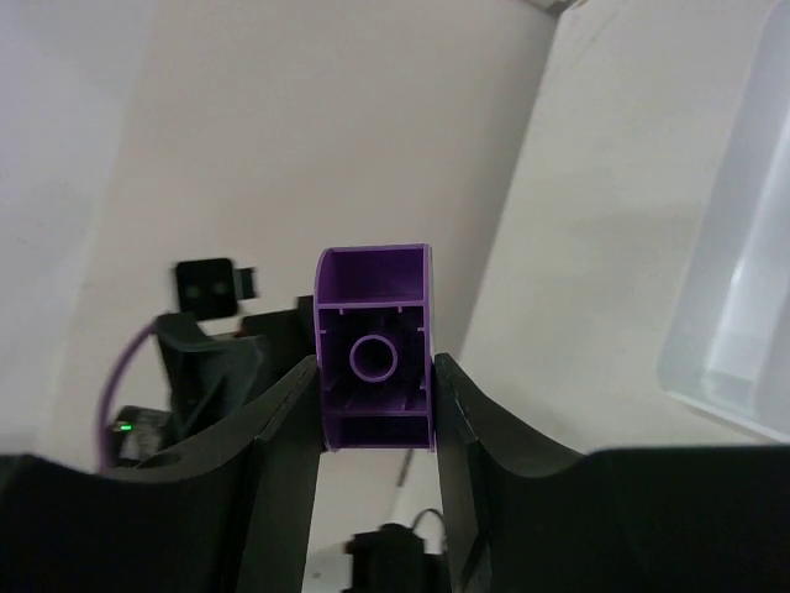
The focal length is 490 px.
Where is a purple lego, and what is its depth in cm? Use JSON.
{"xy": [374, 297], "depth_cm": 14.1}
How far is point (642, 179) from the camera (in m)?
0.45
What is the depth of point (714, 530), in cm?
3.1
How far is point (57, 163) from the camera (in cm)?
66.0
